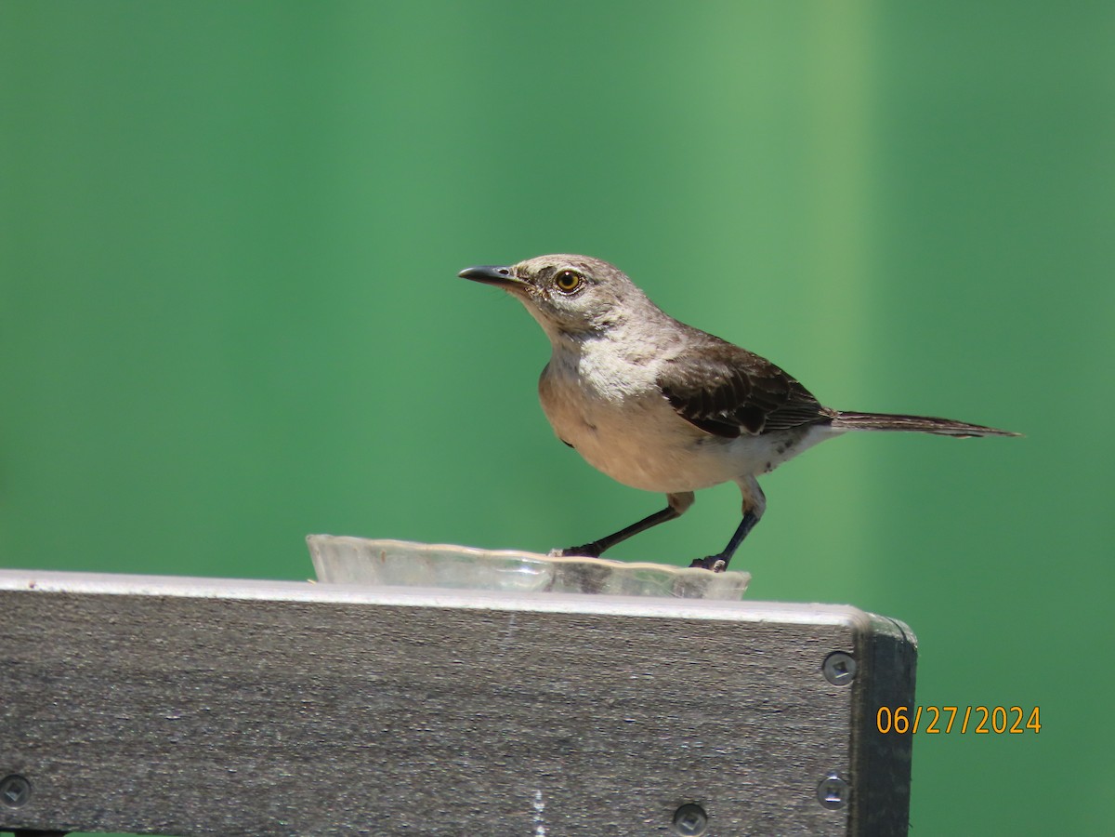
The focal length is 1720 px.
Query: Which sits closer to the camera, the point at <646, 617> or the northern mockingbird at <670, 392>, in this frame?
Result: That would be the point at <646, 617>.
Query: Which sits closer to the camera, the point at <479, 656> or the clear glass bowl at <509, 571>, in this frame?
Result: That would be the point at <479, 656>.
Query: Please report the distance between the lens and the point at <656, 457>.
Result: 54.7 cm.
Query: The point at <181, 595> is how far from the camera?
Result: Approximately 37.7 cm.
